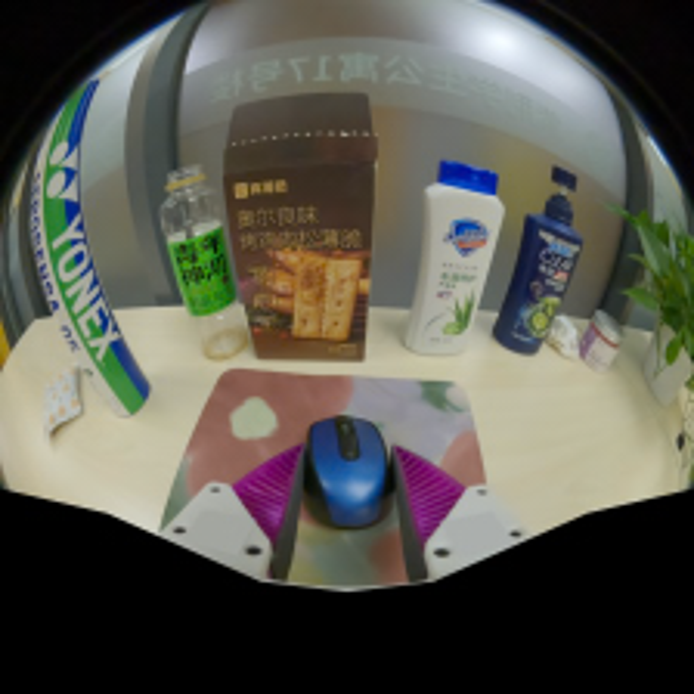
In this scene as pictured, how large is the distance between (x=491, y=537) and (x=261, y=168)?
0.802ft

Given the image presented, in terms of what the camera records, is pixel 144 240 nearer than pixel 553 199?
No

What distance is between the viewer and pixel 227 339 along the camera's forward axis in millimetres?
277

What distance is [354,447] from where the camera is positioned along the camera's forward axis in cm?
14.2

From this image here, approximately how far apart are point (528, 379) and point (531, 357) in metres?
0.045

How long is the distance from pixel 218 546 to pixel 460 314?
27.0cm

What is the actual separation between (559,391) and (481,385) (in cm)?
11.4

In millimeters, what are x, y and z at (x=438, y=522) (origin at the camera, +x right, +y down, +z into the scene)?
(34, 65, 81)

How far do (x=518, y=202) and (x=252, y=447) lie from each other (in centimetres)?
51.0

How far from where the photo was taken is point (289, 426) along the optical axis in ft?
0.740

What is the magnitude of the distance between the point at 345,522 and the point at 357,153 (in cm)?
23.5

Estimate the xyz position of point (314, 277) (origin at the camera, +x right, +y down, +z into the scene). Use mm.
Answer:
(-28, -58, 224)

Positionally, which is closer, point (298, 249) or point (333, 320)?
point (298, 249)

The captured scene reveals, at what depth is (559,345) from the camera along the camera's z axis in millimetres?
294

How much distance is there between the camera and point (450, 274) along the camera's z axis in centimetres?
23.2

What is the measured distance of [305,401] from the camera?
9.74 inches

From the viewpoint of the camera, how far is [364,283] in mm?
228

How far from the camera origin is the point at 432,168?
12.91 inches

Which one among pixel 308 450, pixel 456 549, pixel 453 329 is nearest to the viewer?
pixel 456 549

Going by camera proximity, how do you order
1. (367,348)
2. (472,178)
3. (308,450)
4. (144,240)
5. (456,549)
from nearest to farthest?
(456,549) < (308,450) < (472,178) < (367,348) < (144,240)

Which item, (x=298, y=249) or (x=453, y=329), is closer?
(x=298, y=249)

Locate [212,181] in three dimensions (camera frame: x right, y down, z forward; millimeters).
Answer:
(-225, -274, 346)

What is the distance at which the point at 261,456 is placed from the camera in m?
0.201
